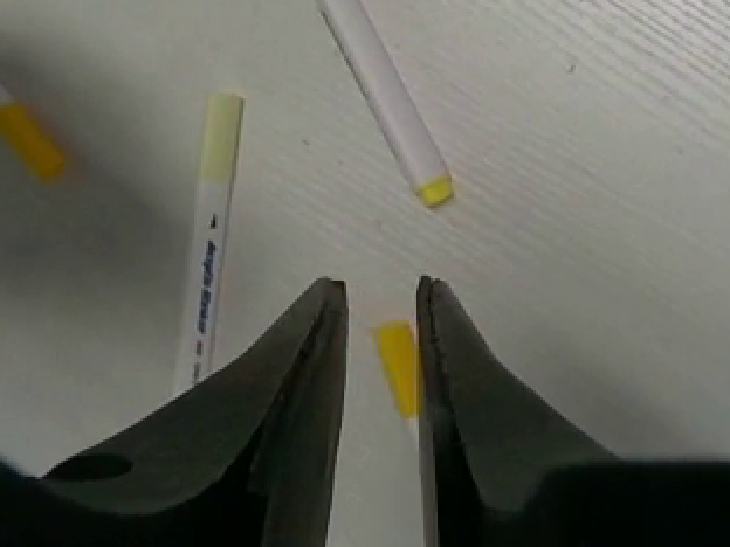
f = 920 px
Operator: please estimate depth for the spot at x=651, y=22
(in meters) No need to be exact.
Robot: 0.27 m.
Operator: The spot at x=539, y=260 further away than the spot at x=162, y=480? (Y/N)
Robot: Y.
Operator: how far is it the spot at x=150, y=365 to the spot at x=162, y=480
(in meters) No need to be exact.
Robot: 0.27 m.
